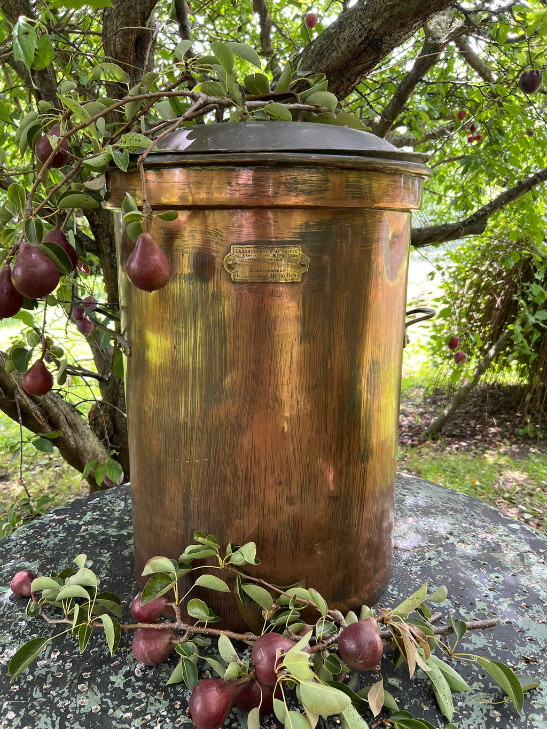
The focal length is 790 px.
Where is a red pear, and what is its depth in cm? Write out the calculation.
Position in the image: (148, 265)
Opposite edges: (143, 233), (153, 290)
Apparent size = sqrt((153 - 143)**2 + (290 - 233)**2) = 58 px
Physical size ~ 6.6 cm
Depth = focal length * physical size / apparent size = 790 * 6.6 / 58 = 89.9 cm
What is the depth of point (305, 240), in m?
0.94
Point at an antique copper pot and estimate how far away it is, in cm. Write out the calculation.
Position in the image: (269, 351)
Opposite edges: (251, 621), (273, 125)
Apparent size = sqrt((273 - 251)**2 + (621 - 125)**2) = 496 px
Physical size ~ 61.9 cm
Depth = focal length * physical size / apparent size = 790 * 61.9 / 496 = 98.6 cm
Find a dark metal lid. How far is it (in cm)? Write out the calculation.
Position in the image: (280, 141)
Opposite edges: (164, 139), (427, 156)
Apparent size = sqrt((427 - 164)**2 + (156 - 139)**2) = 264 px
Physical size ~ 31.1 cm
Depth = focal length * physical size / apparent size = 790 * 31.1 / 264 = 93.1 cm
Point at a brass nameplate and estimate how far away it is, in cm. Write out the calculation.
Position in the image: (266, 263)
Opposite edges: (224, 263), (309, 264)
Apparent size = sqrt((309 - 224)**2 + (264 - 263)**2) = 85 px
Physical size ~ 10.0 cm
Depth = focal length * physical size / apparent size = 790 * 10.0 / 85 = 92.9 cm
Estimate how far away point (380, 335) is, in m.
1.03
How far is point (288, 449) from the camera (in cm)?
99.9
